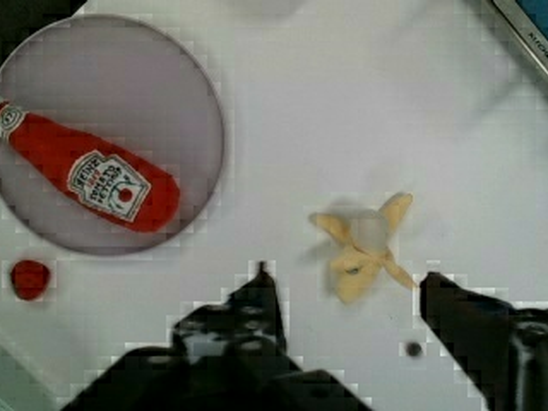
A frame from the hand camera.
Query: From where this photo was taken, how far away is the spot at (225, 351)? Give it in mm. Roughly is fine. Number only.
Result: 109
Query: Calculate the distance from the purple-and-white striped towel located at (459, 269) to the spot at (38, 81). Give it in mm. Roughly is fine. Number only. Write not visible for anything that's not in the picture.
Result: not visible
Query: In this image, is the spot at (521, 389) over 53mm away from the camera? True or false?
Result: true
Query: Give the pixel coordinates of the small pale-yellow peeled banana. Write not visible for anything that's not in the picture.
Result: (363, 247)
